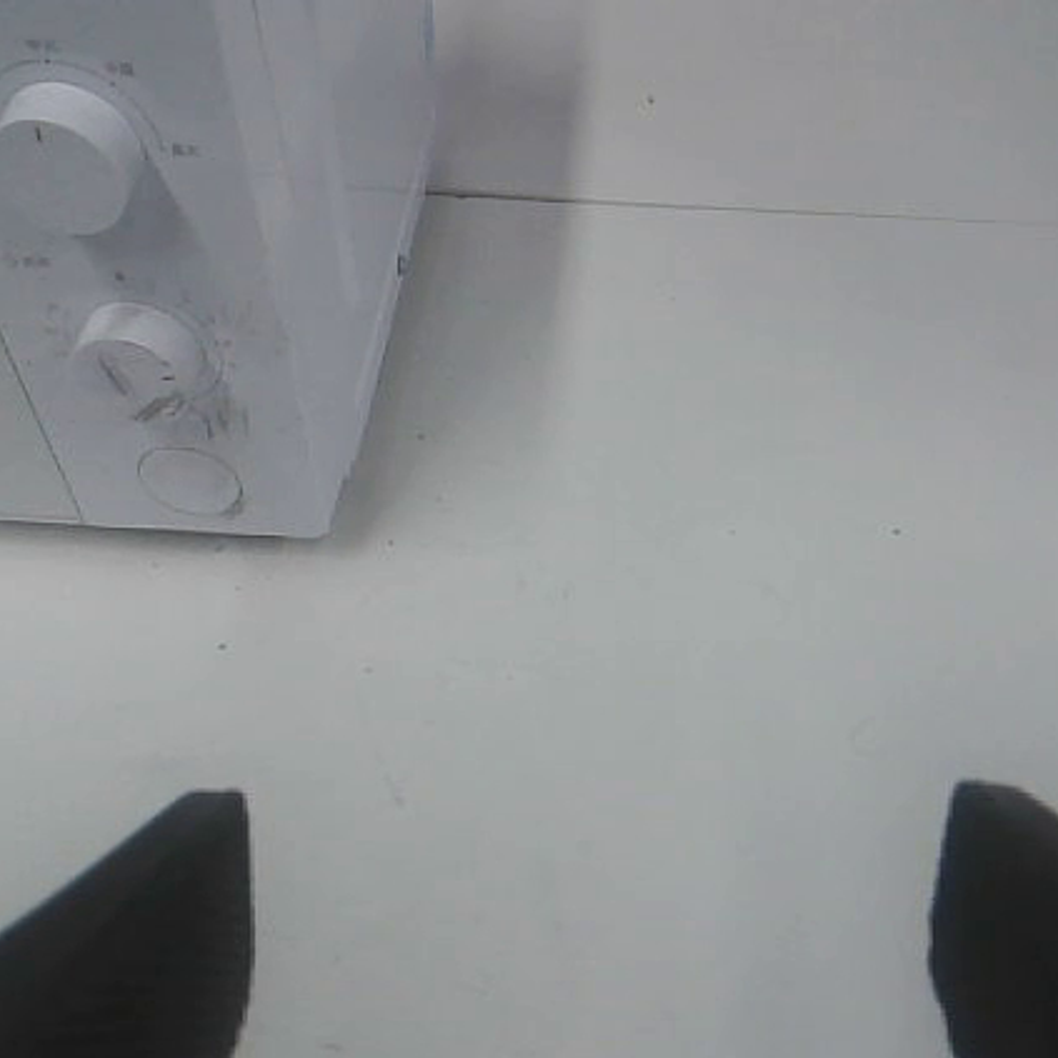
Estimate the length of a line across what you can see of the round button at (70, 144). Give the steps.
Physical span ≈ 4.0 cm
Edges: (32, 222), (95, 96)
Apparent span = √((95 − 32)² + (222 − 96)²) = 141 px
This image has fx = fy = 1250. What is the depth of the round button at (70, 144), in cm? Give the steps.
Depth = focal length × physical span / apparent span = 1250 × 4.0 / 141 = 35.5 cm
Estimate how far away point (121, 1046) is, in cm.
8.9
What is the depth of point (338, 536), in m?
0.496
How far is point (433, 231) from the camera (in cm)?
62.4
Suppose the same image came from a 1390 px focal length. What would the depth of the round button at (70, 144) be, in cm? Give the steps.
Depth = focal length × physical span / apparent span = 1390 × 4.0 / 141 = 39.4 cm
